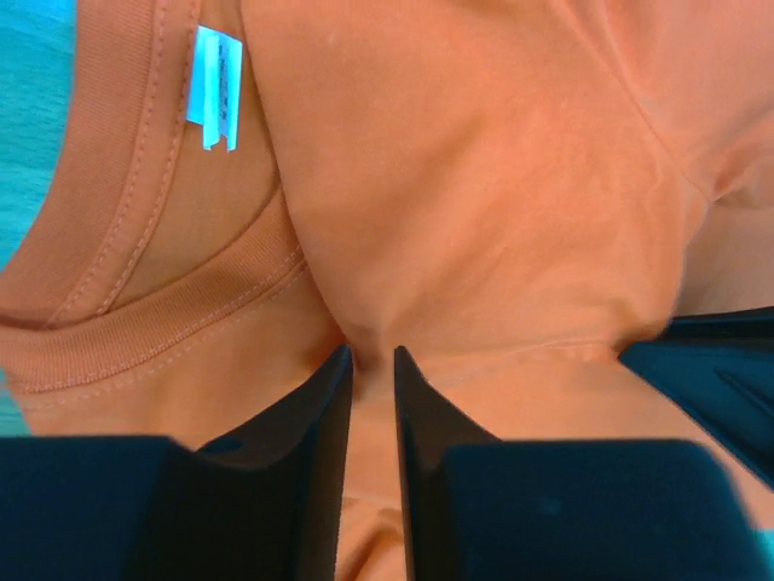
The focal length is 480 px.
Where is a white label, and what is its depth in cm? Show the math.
Location: (215, 85)
Edges: (210, 149), (218, 32)
Size in the image = sqrt((218 - 210)^2 + (149 - 32)^2) = 117 px
Actual size ≈ 3.1 cm
Depth = focal length * actual size / size in the image = 480 * 3.1 / 117 = 12.7 cm
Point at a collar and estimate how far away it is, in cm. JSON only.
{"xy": [156, 321], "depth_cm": 15.3}
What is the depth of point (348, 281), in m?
0.16
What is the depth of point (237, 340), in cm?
16.4
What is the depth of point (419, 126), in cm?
15.6
